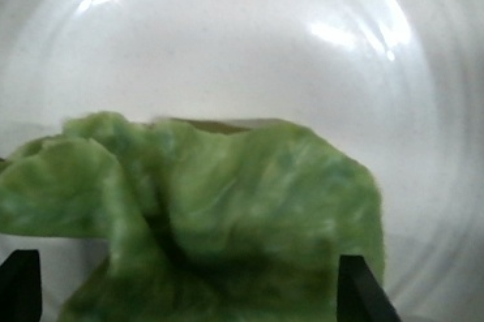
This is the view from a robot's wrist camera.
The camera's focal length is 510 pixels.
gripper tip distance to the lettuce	2.9 cm
